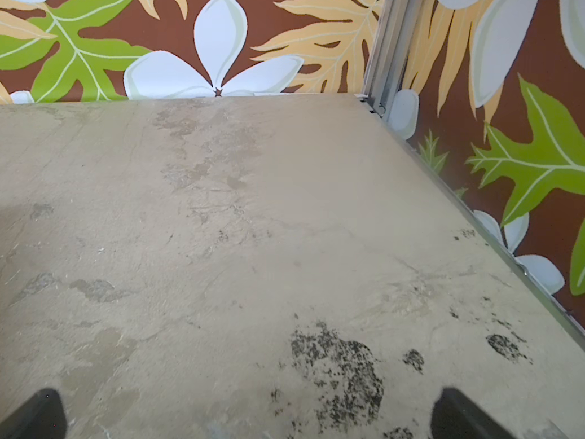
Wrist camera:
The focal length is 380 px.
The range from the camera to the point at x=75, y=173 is 30.7 centimeters.
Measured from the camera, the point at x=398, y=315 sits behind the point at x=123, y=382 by 6.2 centimeters.
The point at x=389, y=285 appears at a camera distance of 27.2 centimeters.
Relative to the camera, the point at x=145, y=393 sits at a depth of 19.2 centimeters.
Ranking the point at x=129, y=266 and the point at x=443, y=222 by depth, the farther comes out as the point at x=443, y=222.
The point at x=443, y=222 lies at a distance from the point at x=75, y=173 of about 31.2 centimeters.
